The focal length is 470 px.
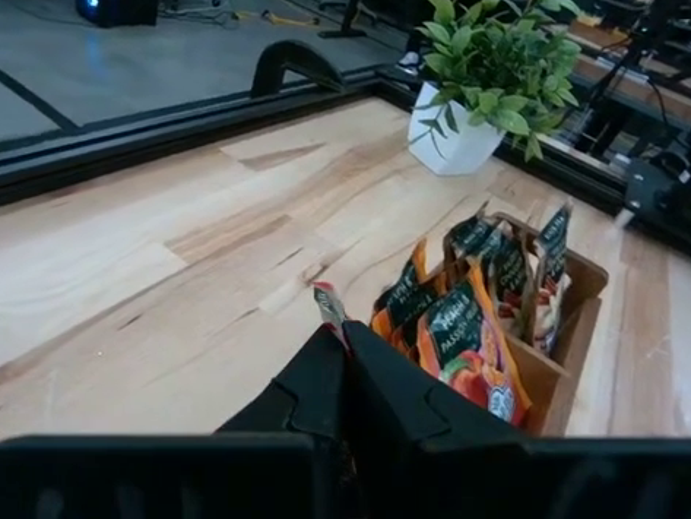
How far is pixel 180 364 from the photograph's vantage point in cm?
20.4

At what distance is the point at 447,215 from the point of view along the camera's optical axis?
40.7 centimetres

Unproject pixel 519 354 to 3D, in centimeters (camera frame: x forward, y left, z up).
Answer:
(21.5, -7.6, -4.2)

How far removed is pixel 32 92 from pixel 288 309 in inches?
91.50

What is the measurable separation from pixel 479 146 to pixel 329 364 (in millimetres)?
397

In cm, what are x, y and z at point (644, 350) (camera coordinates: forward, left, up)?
(34.0, -20.3, -6.2)

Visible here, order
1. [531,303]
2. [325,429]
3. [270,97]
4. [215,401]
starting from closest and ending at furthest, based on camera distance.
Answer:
[325,429]
[215,401]
[531,303]
[270,97]

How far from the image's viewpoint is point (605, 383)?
29.6 centimetres

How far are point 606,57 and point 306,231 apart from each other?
1.626 m

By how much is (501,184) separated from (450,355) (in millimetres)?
363

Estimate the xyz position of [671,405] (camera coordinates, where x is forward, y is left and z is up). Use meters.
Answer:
(0.301, -0.195, -0.088)

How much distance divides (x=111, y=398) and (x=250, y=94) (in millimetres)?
436

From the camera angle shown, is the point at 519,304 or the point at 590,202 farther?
the point at 590,202

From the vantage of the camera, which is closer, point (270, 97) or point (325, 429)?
point (325, 429)

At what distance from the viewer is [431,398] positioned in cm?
7.0

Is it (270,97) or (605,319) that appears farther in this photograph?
(270,97)

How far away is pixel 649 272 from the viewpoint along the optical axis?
444 mm

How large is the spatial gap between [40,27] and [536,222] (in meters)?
3.147

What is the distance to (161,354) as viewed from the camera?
0.671 ft

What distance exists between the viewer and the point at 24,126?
175.3 centimetres

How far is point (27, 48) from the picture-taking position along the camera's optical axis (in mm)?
2294

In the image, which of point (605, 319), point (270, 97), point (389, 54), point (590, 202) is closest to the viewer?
point (605, 319)

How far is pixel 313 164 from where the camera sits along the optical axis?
0.401m
